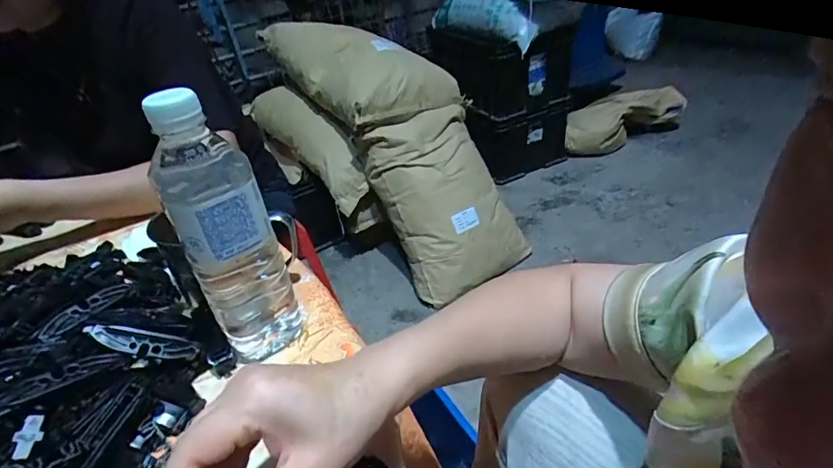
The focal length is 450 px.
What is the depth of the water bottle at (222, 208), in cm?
32.3
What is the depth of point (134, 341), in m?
0.333
